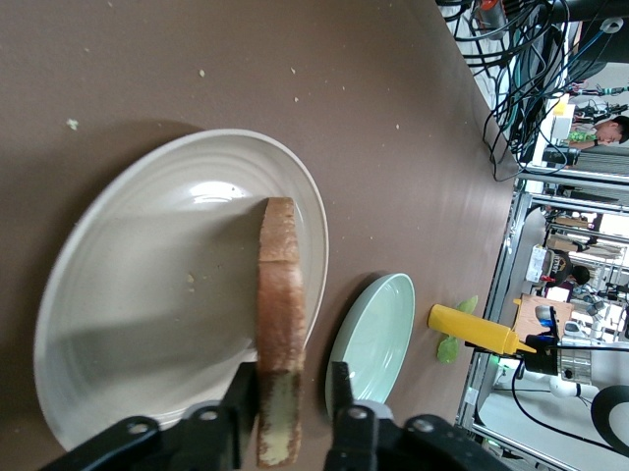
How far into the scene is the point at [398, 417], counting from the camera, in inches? 27.5 in
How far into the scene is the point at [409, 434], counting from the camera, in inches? 4.2 in
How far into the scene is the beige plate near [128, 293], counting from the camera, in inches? 7.4 in
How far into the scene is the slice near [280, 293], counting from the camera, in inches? 5.9 in
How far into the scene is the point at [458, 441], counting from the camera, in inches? 4.0 in
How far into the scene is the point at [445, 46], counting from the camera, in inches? 19.0 in
